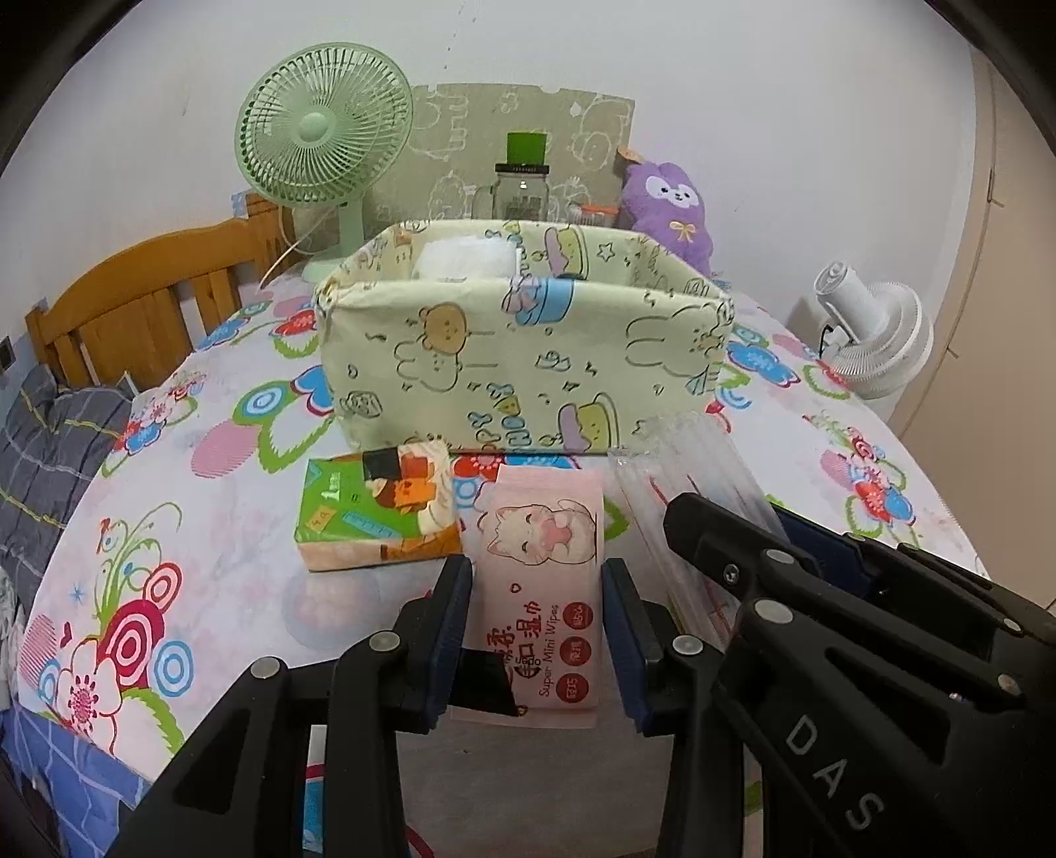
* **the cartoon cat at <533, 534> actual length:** 0.03 m
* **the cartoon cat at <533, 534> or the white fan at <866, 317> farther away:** The white fan
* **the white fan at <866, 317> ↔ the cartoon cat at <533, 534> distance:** 0.82 m
